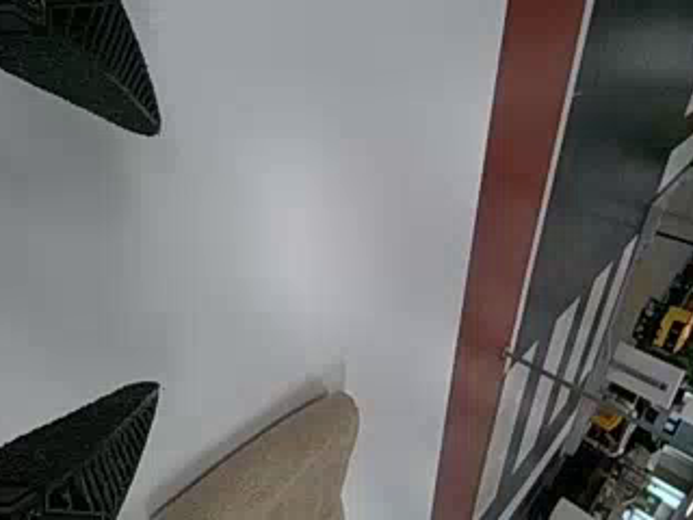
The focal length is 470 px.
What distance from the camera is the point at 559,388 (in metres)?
5.373

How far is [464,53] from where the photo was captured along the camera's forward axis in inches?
14.93

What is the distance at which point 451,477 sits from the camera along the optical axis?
12.126ft

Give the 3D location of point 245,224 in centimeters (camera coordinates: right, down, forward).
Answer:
(-6.1, -2.2, 28.3)

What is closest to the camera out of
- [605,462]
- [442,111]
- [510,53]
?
[442,111]

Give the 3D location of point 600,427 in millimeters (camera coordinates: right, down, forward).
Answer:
(4211, 2781, 7698)

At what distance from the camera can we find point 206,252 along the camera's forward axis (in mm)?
269

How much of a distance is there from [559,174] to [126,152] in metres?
3.174

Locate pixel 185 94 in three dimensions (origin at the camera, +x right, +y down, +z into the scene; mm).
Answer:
(-78, -80, 227)

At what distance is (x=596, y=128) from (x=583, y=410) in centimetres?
542.1

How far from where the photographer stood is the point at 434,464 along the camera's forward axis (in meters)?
0.686

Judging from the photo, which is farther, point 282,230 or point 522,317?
point 522,317

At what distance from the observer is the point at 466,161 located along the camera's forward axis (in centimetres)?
44.4

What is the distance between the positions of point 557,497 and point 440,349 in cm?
847.0

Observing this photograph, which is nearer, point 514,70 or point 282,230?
point 282,230

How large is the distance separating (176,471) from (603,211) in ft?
14.556

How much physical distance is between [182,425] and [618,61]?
3606mm

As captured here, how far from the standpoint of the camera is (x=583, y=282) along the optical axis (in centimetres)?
442.7

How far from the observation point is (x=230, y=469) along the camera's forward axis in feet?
1.129

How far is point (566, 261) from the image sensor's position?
148.33 inches

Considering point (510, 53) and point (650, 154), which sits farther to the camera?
point (650, 154)

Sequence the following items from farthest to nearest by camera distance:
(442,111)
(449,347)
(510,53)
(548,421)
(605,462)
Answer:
(605,462)
(548,421)
(510,53)
(449,347)
(442,111)

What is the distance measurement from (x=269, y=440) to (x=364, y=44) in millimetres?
295
